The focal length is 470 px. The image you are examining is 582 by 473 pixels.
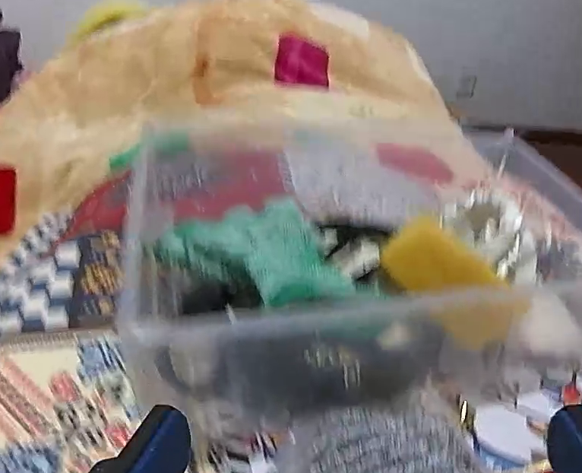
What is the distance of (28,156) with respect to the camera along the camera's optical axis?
518mm

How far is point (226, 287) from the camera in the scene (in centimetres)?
18.7

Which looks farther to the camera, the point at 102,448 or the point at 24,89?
the point at 24,89

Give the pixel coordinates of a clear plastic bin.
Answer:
[188,322]

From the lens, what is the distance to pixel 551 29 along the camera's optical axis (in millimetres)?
1590

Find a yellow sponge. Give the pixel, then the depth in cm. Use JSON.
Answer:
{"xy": [434, 265], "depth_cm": 19.2}

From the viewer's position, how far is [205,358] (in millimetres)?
139

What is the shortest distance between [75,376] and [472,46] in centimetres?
178.9

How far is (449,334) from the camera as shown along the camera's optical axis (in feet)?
0.54

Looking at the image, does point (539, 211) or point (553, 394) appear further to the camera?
point (539, 211)

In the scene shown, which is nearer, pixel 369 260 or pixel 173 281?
pixel 173 281

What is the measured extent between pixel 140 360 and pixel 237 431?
0.215ft

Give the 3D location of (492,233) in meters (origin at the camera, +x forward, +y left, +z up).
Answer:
(0.247, -0.113, 0.003)

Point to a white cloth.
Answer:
(490, 231)

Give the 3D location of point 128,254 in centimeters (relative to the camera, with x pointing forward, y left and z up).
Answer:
(15.4, 5.6, -0.5)

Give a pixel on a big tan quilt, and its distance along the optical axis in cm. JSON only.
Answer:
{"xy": [248, 65], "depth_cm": 63.0}

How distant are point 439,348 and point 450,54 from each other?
66.74 inches

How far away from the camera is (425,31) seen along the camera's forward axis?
4.996 ft

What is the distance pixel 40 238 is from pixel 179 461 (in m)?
0.33

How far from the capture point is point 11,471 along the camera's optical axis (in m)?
0.15

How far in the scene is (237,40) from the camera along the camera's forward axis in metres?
0.63
